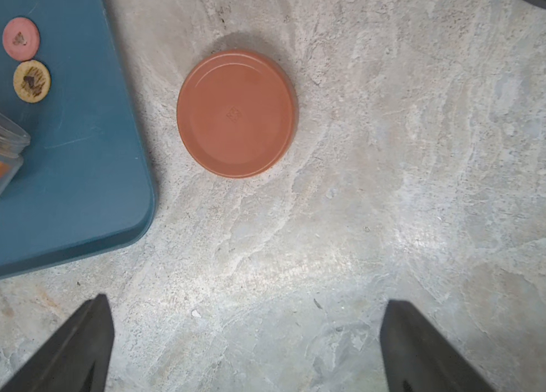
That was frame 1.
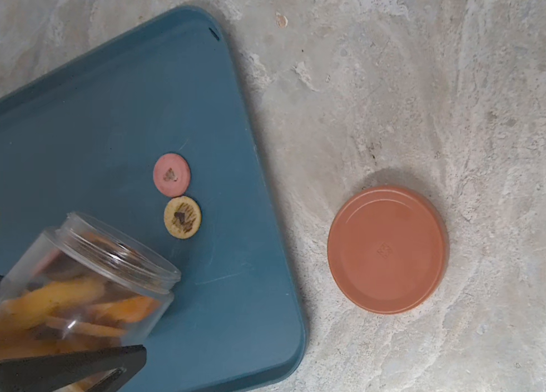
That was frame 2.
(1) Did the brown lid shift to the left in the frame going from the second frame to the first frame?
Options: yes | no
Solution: yes
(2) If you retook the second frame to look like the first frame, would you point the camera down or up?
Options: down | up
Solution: down
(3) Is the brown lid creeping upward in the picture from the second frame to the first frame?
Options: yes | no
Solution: yes
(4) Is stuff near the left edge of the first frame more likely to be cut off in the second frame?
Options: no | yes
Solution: no
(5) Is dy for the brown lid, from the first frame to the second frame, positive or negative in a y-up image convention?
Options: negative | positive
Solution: negative
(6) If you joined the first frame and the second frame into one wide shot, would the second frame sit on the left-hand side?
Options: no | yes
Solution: yes
